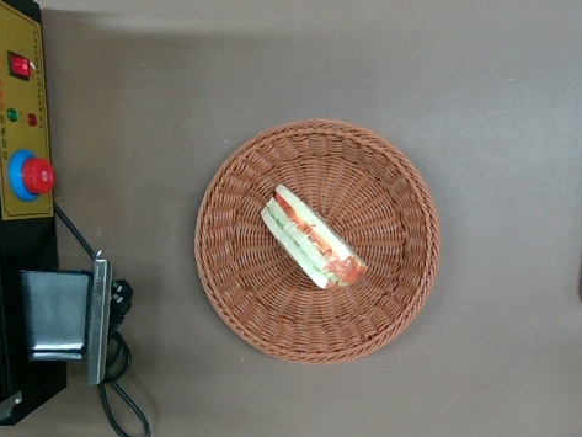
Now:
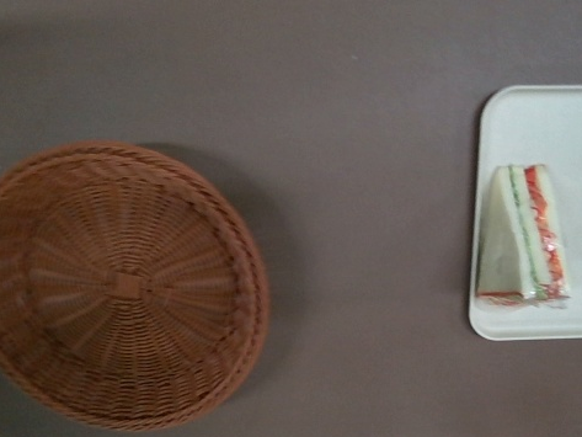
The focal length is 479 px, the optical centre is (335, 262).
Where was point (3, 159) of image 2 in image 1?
[232, 134]
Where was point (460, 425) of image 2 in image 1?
[570, 389]
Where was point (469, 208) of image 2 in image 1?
out of view
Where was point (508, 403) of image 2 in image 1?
out of view
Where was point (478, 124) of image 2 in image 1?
out of view
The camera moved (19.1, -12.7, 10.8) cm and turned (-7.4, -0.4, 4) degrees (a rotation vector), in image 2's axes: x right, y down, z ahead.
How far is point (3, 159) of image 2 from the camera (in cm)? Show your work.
Same point in image 1: (232, 134)
Lens distortion: small
Without the rotation = (232, 134) rotated by (7.4, 0.4, -4) degrees = (220, 73)
Shift in x = 220 − 3 = 217 px
Pixels from centre = 220 − 335 = -115 px
Depth = (focal length × move right − pixels from centre × move ahead) ÷ shift = (479 × 19.1 − (-115) × 10.8) ÷ 217 = (9148.9 − (-1242)) ÷ 217 = 10390.9 ÷ 217 = 47.9 cm
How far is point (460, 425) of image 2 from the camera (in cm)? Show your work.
Same point in image 1: (570, 389)
Lens distortion: small
Without the rotation = (570, 389) rotated by (7.4, 0.4, -4) degrees = (575, 309)
Shift in y = 309 − 425 = -116 px
Pixels from centre = 309 − 262 = 47 px
Depth = (focal length × move down − pixels from centre × move ahead) ÷ shift = (479 × (-12.7) − 47 × 10.8) ÷ (-116) = (-6083.3 − 507.6) ÷ (-116) = -6590.9 ÷ (-116) = 56.8 cm
